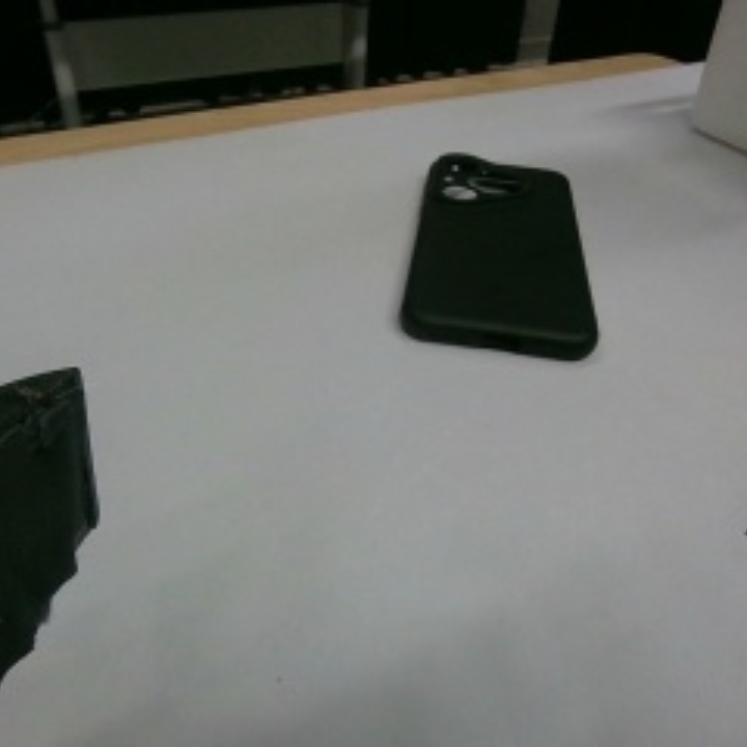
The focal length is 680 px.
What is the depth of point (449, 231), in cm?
31.4
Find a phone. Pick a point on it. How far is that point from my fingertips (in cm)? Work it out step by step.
Where the fingertips would meet: pixel (418, 419), depth ~ 11.4 cm
Phone: pixel (496, 294), depth ~ 27.7 cm
Forward = object depth - fingertip depth = 27.7 - 11.4 = 16.3 cm
Right of the fingertips ~ 4.6 cm
Down from the fingertips ~ -4.0 cm
Distance = sqrt(forward**2 + right**2 + down**2) = sqrt(16.3**2 + 4.6**2 + (-4.0)**2) = 17.4 cm
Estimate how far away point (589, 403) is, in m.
0.24
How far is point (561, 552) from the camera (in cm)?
19.2
